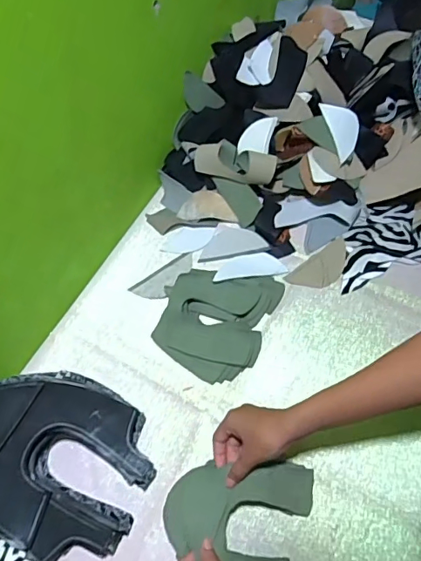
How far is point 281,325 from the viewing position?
27.55 inches

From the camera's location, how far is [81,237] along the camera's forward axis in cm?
75.3

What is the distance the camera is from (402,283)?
0.70 m

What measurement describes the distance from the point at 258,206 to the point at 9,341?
409mm

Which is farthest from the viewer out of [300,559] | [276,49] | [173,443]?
[276,49]

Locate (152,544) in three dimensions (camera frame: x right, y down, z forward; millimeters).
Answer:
(-68, 323, 629)

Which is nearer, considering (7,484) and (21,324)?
(7,484)

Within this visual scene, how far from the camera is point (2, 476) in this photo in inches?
24.34

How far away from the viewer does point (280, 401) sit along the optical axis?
664 millimetres

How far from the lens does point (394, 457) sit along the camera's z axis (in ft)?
2.01

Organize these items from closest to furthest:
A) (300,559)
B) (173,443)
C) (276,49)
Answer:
(300,559), (173,443), (276,49)

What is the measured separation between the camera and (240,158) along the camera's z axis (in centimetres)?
75.9

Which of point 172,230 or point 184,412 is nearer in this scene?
point 184,412

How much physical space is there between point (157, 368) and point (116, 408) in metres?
0.08

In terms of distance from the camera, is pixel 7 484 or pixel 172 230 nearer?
pixel 7 484

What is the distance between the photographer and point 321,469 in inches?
24.54

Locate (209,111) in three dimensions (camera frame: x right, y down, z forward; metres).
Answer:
(0.000, -0.283, 0.792)

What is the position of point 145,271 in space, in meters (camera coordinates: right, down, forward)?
(-0.100, -0.017, 0.782)

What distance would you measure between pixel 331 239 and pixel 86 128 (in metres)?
0.40

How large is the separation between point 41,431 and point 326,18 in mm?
822

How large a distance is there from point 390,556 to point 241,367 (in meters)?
0.28

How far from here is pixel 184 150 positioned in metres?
0.80

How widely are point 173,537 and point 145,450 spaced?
0.355 feet
